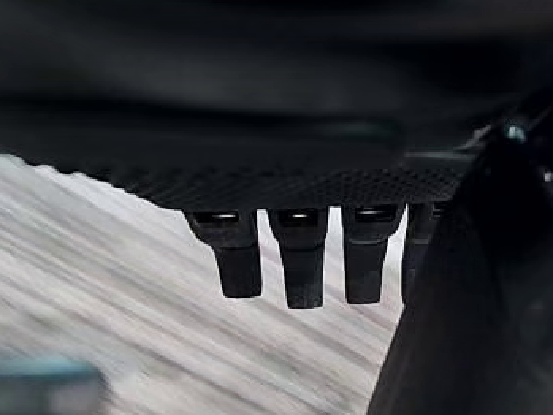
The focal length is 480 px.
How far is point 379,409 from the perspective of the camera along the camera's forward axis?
0.252 feet

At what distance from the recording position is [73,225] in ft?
1.992

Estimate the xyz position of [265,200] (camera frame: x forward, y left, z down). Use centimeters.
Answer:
(8.9, 0.2, -0.1)

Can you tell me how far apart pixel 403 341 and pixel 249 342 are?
22.34 inches

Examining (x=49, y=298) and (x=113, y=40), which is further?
(x=49, y=298)

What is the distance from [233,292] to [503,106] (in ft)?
0.473

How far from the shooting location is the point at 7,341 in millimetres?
555

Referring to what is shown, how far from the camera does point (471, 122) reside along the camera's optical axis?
60mm

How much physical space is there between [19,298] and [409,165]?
0.595 metres

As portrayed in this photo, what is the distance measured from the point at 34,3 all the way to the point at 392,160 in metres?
0.046

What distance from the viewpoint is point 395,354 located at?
76mm

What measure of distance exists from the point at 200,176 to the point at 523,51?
0.050 meters

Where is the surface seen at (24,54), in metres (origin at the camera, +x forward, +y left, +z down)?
(0.059, 0.027, -0.016)

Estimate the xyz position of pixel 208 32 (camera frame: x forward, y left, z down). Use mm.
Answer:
(53, 7, -18)

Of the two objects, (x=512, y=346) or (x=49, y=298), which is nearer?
(x=512, y=346)

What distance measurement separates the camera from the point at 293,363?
24.64 inches

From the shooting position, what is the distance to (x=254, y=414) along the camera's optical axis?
1.957 ft

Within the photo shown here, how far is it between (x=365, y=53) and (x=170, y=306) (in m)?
0.588

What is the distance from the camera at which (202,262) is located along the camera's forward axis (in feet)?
2.067

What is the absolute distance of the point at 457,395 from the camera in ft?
0.189
